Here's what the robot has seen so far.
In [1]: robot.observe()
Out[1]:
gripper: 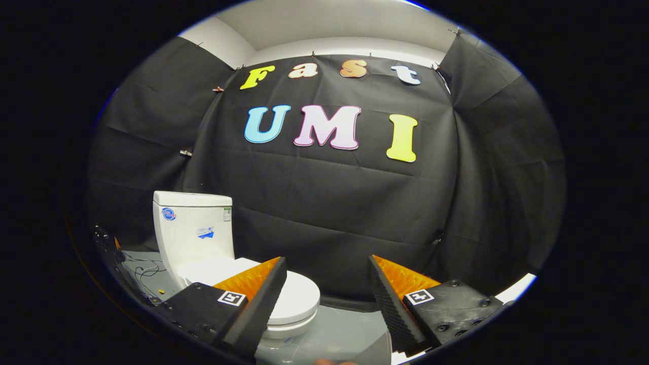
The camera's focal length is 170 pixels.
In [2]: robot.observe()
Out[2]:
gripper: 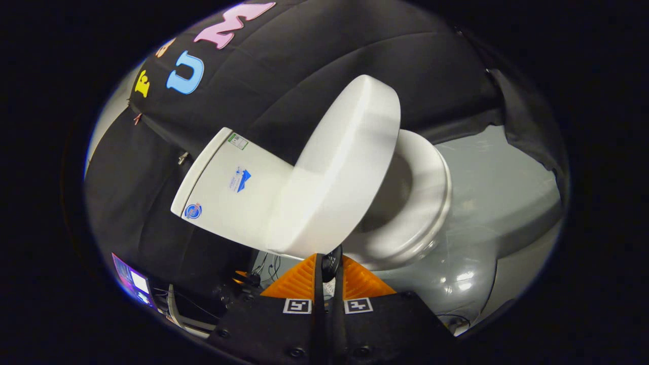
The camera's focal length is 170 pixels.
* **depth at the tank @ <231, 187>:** 388mm
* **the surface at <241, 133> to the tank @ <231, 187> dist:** 541mm
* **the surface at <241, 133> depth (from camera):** 755mm
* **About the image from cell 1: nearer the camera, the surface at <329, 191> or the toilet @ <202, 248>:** the toilet @ <202, 248>
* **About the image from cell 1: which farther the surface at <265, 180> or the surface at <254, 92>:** the surface at <254, 92>
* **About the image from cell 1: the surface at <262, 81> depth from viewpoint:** 1027mm
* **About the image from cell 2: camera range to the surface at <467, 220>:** 354mm
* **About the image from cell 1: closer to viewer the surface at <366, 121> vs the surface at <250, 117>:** the surface at <366, 121>
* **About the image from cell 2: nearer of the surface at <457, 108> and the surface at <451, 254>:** the surface at <451, 254>
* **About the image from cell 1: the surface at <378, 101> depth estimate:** 813mm
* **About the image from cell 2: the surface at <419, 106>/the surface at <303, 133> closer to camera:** the surface at <419, 106>
